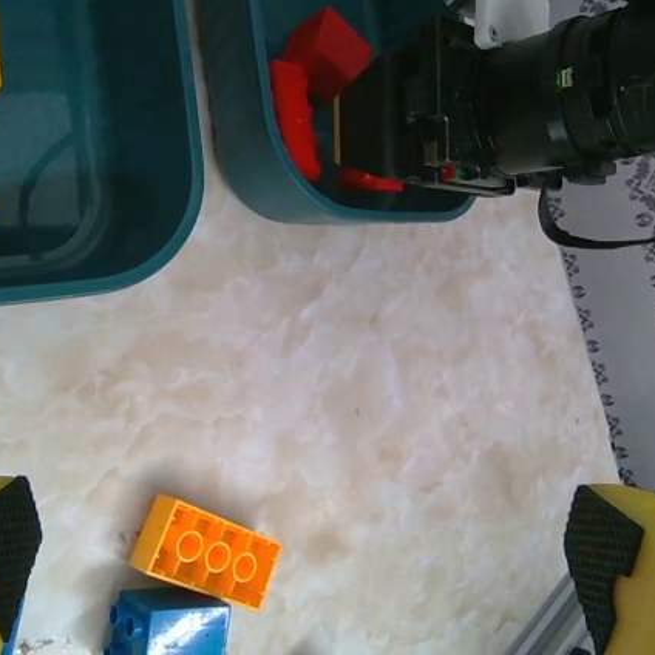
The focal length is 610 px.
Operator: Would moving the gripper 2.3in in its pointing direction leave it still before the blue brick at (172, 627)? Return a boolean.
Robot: True
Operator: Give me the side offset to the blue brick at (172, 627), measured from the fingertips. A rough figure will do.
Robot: Left by 2in
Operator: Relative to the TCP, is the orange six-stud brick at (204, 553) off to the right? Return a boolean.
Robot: False
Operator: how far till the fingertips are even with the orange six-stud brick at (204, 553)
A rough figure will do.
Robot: Roughly 5in
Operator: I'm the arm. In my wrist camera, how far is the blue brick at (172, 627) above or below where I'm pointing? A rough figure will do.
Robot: Down by 6in
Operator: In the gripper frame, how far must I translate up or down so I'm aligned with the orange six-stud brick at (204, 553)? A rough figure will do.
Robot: Down by 6in
